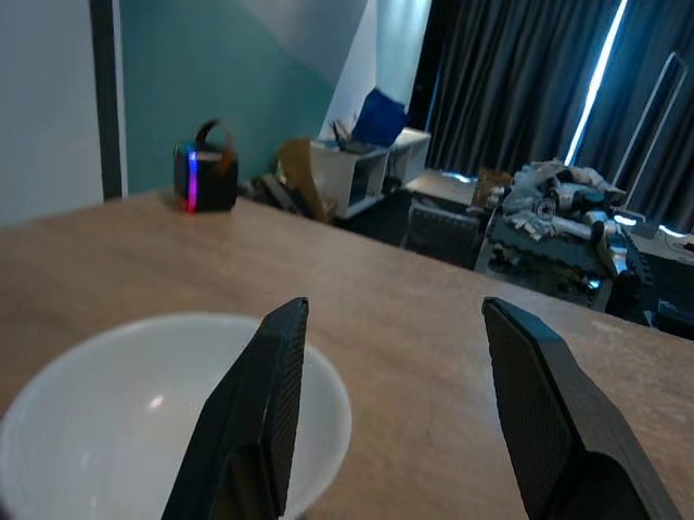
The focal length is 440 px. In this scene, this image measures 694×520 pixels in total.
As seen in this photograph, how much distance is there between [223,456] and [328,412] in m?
0.194

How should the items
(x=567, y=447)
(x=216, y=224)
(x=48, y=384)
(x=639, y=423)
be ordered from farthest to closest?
(x=216, y=224), (x=639, y=423), (x=48, y=384), (x=567, y=447)

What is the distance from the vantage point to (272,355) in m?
0.080

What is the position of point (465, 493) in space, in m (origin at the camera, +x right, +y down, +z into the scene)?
(0.066, 0.131, 0.243)

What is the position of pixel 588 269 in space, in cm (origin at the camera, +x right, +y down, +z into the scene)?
(79.0, 4.5, 143.2)

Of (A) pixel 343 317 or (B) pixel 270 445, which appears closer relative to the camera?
(B) pixel 270 445

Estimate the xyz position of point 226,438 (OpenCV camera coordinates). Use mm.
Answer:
(-18, 28, 67)

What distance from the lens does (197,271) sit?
430 millimetres

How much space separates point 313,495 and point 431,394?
0.141 meters

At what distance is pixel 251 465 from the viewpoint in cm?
6.7

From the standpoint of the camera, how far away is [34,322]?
1.047 ft

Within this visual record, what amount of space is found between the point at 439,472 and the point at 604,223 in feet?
5.168

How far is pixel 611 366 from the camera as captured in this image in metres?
0.391

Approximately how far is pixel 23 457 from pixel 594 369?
15.84 inches

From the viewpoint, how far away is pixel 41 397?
0.209 metres

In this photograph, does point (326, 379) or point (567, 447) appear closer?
point (567, 447)

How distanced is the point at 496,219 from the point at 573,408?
1706 mm

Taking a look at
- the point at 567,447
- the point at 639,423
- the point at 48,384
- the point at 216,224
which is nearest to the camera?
the point at 567,447

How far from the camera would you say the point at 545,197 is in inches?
70.71

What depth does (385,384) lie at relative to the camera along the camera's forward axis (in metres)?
0.318

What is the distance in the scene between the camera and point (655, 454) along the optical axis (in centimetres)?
29.8

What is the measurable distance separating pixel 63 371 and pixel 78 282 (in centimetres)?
18.1

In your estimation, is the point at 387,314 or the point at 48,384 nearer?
the point at 48,384
